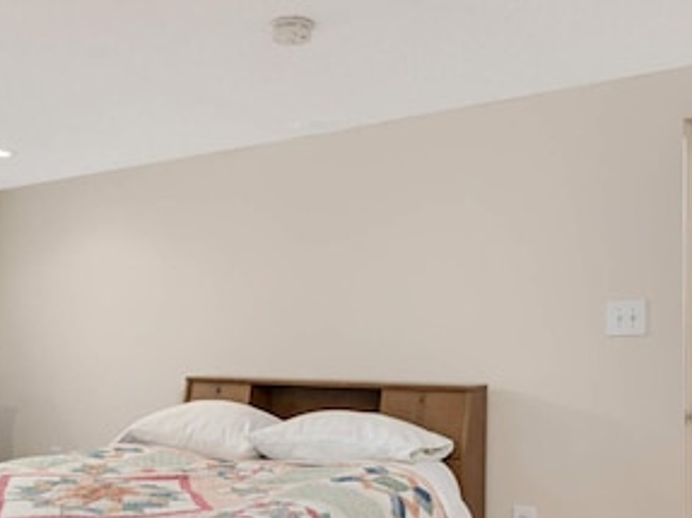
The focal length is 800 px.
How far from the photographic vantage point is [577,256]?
332cm

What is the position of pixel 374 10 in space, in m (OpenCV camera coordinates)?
(0.07, -0.74, 2.53)

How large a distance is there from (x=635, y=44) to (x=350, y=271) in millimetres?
1513

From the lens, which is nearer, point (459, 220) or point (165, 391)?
point (459, 220)

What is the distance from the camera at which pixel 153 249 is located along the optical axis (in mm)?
4438

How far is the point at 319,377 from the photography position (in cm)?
384

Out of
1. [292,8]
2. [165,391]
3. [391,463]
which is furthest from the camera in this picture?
[165,391]

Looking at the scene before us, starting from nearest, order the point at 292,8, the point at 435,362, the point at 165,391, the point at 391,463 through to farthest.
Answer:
the point at 292,8, the point at 391,463, the point at 435,362, the point at 165,391

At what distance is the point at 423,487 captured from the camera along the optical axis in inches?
111

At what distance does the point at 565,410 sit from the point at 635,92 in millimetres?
1253

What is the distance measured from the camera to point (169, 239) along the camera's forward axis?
4382mm

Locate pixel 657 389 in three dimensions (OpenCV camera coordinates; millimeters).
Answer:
(1151, 499, 3117)

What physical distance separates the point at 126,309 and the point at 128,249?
35cm

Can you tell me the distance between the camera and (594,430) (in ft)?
10.5

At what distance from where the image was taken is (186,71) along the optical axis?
9.76 ft

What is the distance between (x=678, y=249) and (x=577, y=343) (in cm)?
50

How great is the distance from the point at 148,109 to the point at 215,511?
1.93 m

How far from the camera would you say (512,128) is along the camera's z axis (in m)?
3.50

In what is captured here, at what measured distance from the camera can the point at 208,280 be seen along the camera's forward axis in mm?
4237

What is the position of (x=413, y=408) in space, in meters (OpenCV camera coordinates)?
(0.27, 0.63, 3.35)

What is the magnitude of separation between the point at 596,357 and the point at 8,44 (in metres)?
2.45

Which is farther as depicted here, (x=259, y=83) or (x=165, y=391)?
(x=165, y=391)

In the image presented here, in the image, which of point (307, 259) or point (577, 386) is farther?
point (307, 259)
